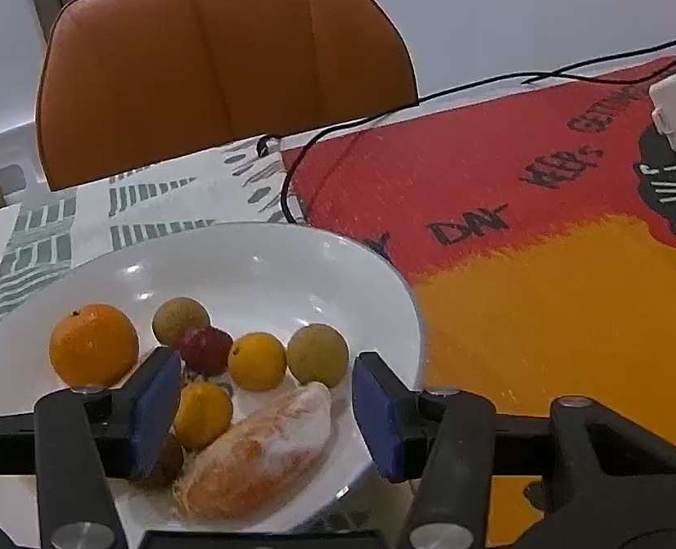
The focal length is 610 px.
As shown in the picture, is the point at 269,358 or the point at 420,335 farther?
the point at 269,358

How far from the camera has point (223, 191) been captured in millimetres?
441

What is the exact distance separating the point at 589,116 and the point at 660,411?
1.067ft

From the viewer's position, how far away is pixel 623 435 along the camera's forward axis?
82 mm

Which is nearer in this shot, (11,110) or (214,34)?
(214,34)

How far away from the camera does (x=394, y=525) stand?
7.74 inches

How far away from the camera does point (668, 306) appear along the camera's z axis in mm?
273

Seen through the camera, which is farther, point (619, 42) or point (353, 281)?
point (619, 42)

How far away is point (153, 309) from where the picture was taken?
0.305 meters

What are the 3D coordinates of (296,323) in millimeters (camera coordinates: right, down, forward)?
(-19, 23, 284)

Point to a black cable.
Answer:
(493, 82)

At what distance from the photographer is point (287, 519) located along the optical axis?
0.174 metres

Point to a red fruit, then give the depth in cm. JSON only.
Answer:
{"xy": [208, 349], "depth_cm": 26.2}

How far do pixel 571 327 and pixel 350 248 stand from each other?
11.3cm

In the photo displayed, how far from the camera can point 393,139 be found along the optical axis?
0.497 m

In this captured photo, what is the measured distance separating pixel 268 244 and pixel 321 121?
52.7 centimetres

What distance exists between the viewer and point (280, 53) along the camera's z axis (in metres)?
0.764

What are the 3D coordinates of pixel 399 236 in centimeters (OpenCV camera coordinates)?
(3.8, -2.3, 37.1)

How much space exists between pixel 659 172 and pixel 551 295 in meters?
0.161

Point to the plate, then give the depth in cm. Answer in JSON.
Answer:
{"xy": [247, 259], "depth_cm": 30.7}
